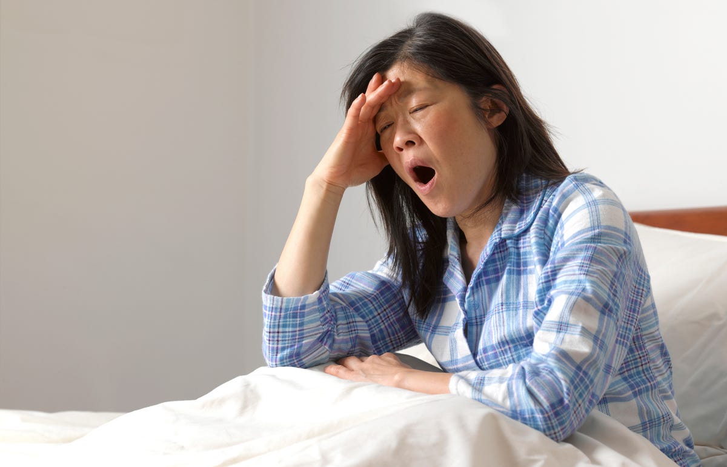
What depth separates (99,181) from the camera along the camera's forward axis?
2.58 metres

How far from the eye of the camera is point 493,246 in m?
1.12

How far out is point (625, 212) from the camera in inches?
39.2

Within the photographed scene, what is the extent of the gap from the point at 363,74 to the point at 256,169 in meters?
1.79

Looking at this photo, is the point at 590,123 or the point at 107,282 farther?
the point at 107,282

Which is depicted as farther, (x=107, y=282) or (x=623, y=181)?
(x=107, y=282)

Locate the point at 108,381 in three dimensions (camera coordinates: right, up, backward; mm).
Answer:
(-946, -551, -2631)

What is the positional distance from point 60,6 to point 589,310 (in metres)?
2.29

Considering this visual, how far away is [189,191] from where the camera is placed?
2.80 m

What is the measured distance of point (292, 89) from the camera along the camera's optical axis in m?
2.74

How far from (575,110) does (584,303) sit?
1.02m

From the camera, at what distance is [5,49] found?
2.41m

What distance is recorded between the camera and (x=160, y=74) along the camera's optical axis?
2.71 meters

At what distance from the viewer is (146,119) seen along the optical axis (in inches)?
105

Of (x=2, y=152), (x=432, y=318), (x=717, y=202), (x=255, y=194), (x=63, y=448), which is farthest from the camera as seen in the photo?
(x=255, y=194)

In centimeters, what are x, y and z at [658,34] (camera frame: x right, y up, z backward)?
(67, 45, -161)

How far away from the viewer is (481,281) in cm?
114

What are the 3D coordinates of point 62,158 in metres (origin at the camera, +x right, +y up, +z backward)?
(-1.06, 0.26, -2.50)

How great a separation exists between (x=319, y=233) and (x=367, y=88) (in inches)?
10.4

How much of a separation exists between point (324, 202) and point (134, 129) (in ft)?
5.36

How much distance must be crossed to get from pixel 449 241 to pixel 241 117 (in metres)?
1.86

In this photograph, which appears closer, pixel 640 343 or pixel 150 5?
pixel 640 343

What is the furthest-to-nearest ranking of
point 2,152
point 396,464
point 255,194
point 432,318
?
point 255,194 → point 2,152 → point 432,318 → point 396,464
